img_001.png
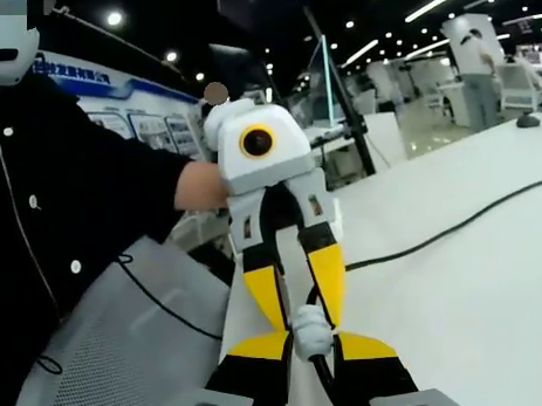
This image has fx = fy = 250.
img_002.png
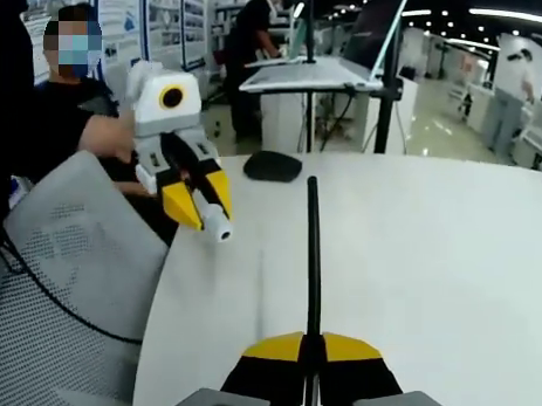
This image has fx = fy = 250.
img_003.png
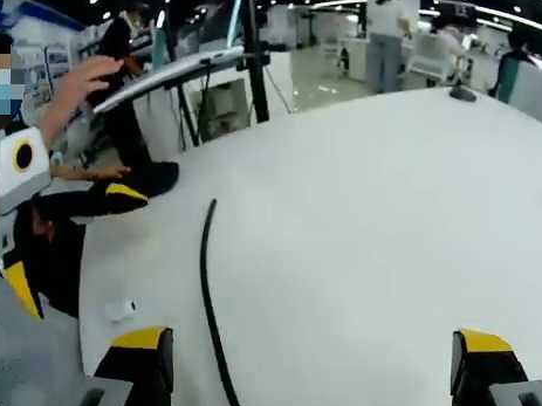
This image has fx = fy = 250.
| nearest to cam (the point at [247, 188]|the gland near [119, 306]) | the gland near [119, 306] |
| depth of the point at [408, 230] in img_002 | 11.6 inches |
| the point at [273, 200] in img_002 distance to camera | 14.4 inches |
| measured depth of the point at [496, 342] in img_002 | 5.7 inches |
